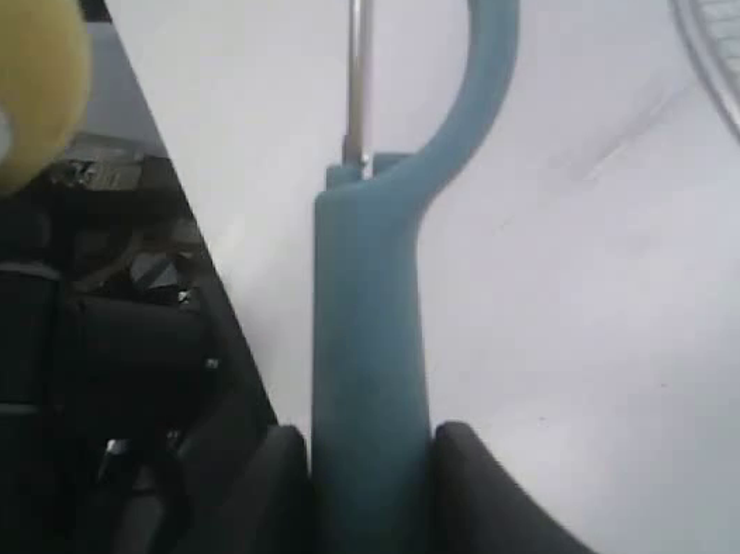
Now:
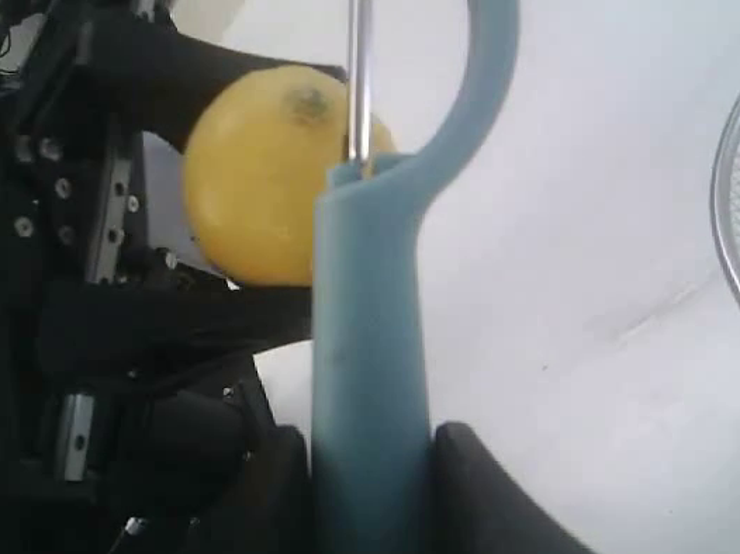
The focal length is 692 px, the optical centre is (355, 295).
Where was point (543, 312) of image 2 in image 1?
[501, 153]
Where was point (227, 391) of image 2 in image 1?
[182, 296]
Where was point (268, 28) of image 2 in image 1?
out of view
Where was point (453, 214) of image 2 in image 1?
[396, 46]
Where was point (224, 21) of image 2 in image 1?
out of view
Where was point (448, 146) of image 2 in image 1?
moved
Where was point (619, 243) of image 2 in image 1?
[586, 47]
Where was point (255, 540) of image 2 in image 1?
on the gripper
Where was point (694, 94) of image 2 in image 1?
out of view
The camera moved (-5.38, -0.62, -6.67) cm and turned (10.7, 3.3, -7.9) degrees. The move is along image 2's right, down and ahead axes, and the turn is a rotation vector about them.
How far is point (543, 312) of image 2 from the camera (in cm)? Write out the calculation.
Match in image 1: (501, 153)
Lens distortion: small
Without the rotation = (501, 153) rotated by (-10.7, -3.3, 7.9) degrees = (466, 303)
Shift in x = 466 - 543 = -77 px
Pixels from centre = 466 - 355 = 111 px
Depth = (focal length · move right - pixels from centre · move ahead) / shift = (692 · (-5.38) - 111 · (-6.67)) / (-77) = (-3722.96 - (-740.37)) / (-77) = -2982.59 / (-77) = 38.7 cm
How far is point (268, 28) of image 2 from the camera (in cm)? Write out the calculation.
Match in image 1: out of view, so can't triangulate
Estimated depth ≈ 89.4 cm
